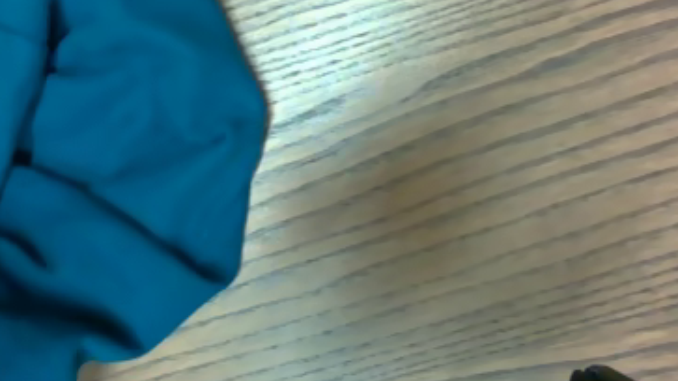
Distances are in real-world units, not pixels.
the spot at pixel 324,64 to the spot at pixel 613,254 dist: 0.133 metres
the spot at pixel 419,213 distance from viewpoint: 0.243 metres
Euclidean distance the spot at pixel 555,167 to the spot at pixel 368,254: 0.079 metres
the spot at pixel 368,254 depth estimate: 0.246 metres
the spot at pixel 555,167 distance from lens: 0.238 metres
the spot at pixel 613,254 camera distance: 0.242 metres
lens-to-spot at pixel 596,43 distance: 0.231 metres
